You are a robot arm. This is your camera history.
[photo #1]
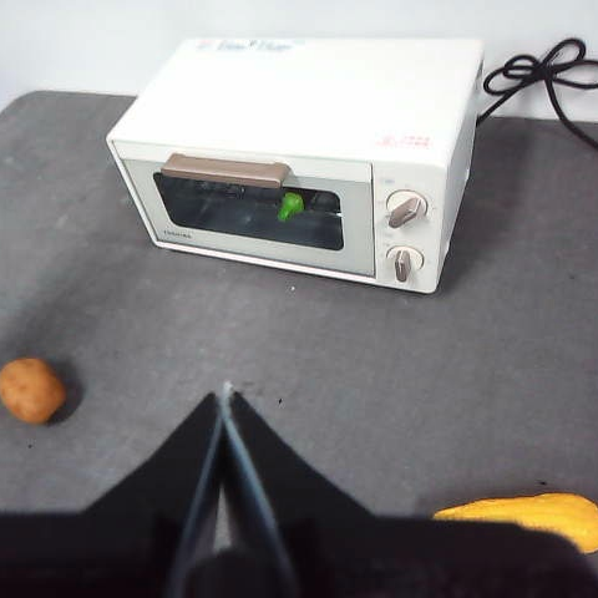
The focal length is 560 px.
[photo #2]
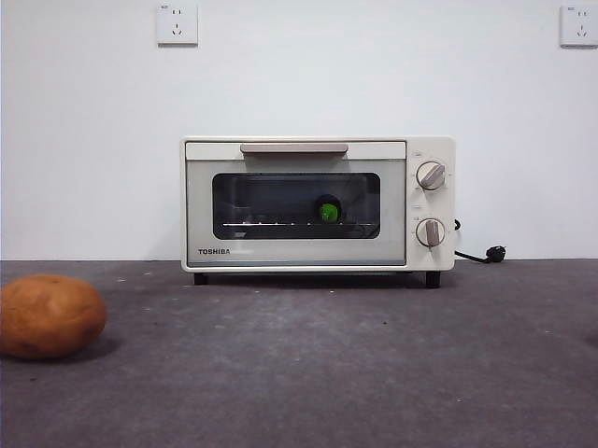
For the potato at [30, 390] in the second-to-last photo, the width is 3 inches.
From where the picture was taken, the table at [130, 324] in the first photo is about 28 inches away.
